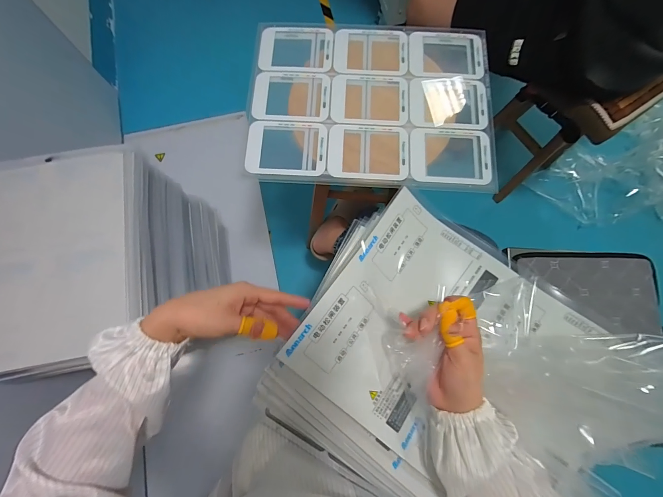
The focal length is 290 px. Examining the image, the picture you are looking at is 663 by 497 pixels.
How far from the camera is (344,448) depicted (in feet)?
1.22

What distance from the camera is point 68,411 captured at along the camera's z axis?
0.965 feet

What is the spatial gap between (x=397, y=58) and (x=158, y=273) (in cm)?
62.2

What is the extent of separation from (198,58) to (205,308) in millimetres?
1963

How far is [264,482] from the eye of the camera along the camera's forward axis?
340 mm

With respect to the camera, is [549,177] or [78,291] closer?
[78,291]

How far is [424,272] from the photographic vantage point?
0.40m

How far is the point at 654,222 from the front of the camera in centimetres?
112.3

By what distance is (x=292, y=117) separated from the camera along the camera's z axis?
512mm

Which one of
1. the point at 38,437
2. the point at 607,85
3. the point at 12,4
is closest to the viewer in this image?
the point at 38,437

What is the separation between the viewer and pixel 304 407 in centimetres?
38.9

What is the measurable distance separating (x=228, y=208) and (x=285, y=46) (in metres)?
0.67

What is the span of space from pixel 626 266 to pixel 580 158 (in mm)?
746

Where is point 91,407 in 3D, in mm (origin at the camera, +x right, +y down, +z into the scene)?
(-231, 154, 284)

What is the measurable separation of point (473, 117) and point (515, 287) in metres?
0.30

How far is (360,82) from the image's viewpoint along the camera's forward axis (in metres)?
0.52

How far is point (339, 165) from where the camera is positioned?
486 mm

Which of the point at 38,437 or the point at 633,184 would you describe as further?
the point at 633,184

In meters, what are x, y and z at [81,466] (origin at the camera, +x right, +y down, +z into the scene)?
(-0.230, 0.200, 0.271)

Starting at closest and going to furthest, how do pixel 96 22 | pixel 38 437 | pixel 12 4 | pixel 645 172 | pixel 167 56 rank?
pixel 38 437
pixel 12 4
pixel 645 172
pixel 96 22
pixel 167 56

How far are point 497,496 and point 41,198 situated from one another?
811mm

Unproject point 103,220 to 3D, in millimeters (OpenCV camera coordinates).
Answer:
(-427, -53, 551)
